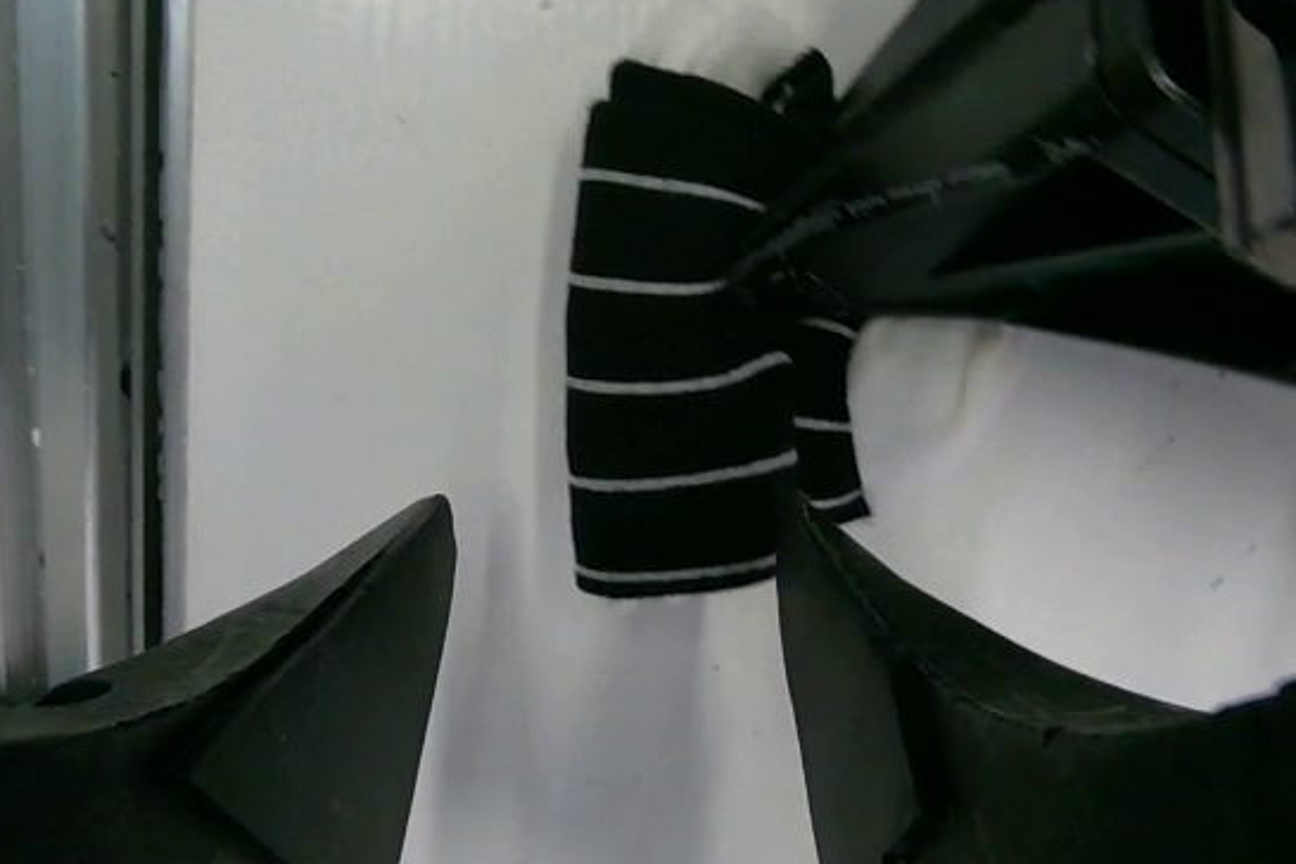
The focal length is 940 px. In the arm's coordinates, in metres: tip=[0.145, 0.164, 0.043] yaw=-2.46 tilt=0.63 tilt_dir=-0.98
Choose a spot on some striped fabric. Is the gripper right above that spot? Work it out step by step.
Striped fabric: pixel (706, 397)
Spot straight below the gripper: (609, 486)
Offset right in the image: about 0.017 m
Offset up in the image: about 0.017 m
Image right, in the arm's axes = (cos(yaw), sin(yaw)) = (cos(-2.46), sin(-2.46)) = (-0.777, -0.630)
Image up, in the arm's axes = (-sin(yaw), cos(yaw)) = (0.630, -0.777)
Move = offset right * image right + offset up * image up = 0.017 * (-0.777, -0.630) + 0.017 * (0.630, -0.777) = (-0.002, -0.024) m
Goal = tip + move = (0.145, 0.164) + (-0.002, -0.024) = (0.143, 0.140) m
Length of the move = sqrt((-0.002)^2 + (-0.024)^2) = 0.024 m
Lined up (within 0.02 m)? 0.024 >= 0.02, so no
